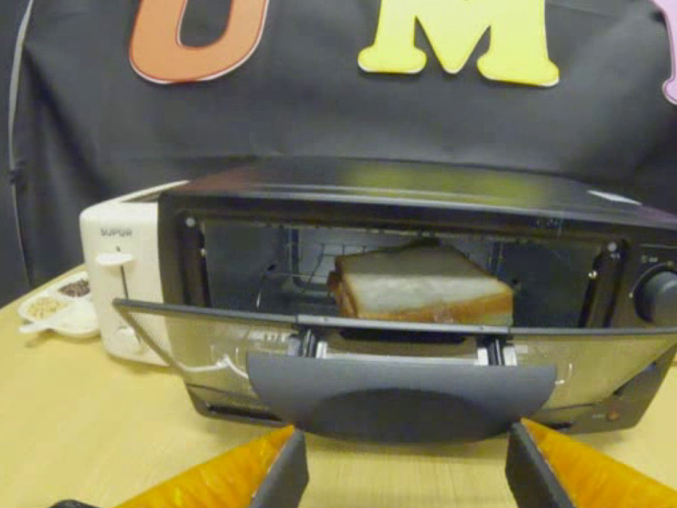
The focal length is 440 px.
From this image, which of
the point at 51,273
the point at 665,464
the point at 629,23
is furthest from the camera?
the point at 51,273

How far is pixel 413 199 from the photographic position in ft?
0.69

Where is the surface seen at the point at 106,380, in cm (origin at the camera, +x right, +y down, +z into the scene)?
(-20.4, 11.8, 32.5)

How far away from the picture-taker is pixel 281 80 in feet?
2.18

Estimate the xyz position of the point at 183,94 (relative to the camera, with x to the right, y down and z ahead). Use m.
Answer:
(-0.277, -0.315, 0.682)

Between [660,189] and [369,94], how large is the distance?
53.0 centimetres

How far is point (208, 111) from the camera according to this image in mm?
682

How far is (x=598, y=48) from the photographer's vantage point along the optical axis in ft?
1.92

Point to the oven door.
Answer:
[399,368]

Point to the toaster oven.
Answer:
[426,281]

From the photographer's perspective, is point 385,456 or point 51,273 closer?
point 385,456

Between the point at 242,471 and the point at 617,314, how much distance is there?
0.21 meters

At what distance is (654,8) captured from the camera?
54.0cm

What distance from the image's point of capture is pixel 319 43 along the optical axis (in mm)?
650

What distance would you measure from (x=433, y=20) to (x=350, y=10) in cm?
14.1

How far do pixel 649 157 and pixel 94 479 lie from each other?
2.823ft

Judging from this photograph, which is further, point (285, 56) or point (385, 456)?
point (285, 56)

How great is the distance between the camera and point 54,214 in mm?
742

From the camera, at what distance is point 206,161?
0.70m

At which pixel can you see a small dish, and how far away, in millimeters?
(58, 308), 424 millimeters

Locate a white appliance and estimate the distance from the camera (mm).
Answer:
[120, 266], 322 mm
